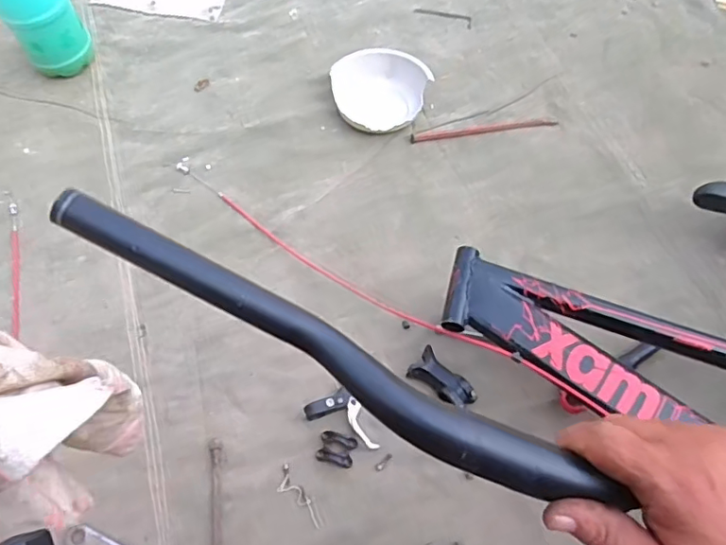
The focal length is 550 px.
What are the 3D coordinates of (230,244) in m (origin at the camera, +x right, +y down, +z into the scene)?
(-0.224, -0.047, 0.919)

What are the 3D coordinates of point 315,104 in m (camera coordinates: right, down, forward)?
(-0.091, -0.317, 1.038)

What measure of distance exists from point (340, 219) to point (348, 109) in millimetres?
213

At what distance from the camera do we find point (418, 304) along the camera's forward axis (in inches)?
33.24

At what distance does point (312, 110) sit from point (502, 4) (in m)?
0.521

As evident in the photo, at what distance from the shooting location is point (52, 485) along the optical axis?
16.59 inches

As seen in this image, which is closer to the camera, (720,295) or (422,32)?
(720,295)

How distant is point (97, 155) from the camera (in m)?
0.968

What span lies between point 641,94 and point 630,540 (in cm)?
107.0

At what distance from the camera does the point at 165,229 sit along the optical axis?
92.6cm

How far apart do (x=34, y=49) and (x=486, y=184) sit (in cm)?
84.4

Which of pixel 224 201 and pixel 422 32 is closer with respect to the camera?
pixel 224 201

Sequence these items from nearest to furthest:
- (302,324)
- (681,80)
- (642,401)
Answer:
(302,324) < (642,401) < (681,80)

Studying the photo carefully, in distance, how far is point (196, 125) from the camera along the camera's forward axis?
39.76 inches

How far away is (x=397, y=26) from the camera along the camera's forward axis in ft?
3.788

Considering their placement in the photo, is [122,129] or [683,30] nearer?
[122,129]

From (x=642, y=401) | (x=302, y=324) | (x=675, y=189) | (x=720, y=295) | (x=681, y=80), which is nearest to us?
(x=302, y=324)

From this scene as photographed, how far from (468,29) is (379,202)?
47.9cm

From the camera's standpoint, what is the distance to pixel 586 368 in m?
0.711

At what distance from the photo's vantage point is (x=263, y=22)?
3.770ft

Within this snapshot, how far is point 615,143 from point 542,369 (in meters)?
0.568

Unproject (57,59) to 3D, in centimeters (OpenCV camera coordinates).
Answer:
(-56.3, -39.2, 99.6)

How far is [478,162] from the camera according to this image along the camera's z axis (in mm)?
1007
